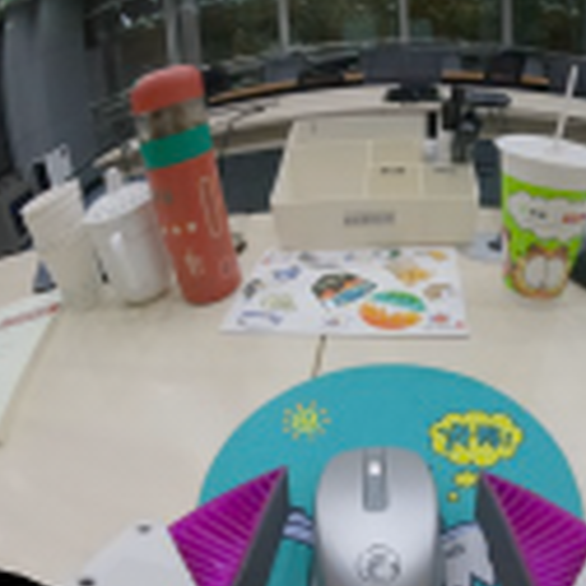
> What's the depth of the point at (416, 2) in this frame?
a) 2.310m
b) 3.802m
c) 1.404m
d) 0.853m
b
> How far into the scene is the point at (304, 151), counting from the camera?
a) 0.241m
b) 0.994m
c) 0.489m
c
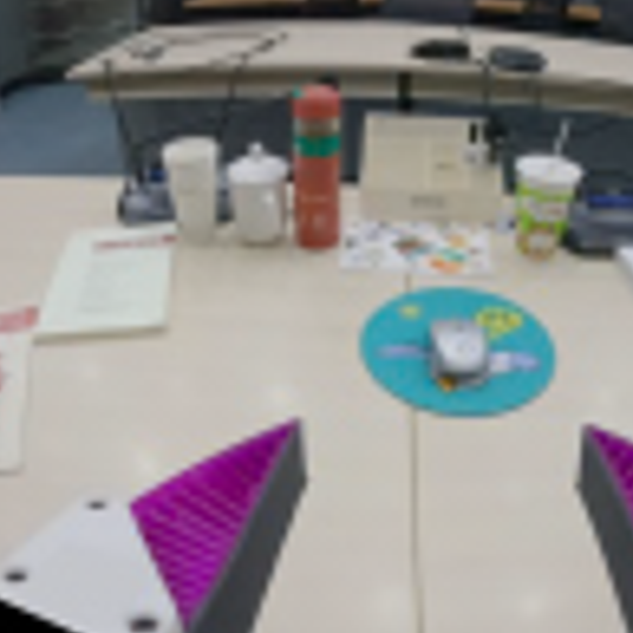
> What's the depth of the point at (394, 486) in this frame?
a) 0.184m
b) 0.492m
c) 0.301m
b
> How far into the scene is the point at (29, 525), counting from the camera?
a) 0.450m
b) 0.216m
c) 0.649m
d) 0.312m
a
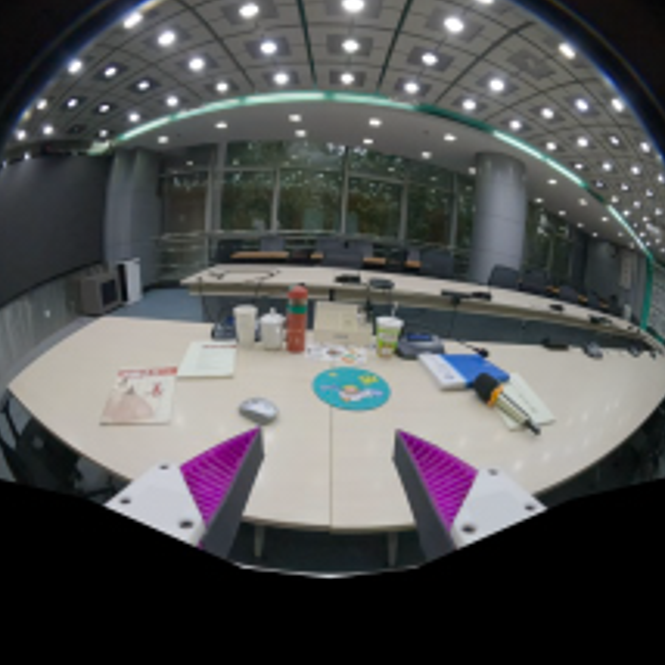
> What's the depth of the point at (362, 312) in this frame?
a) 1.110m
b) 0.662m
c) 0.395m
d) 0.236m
a
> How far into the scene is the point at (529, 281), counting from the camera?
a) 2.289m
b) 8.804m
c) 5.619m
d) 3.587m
d
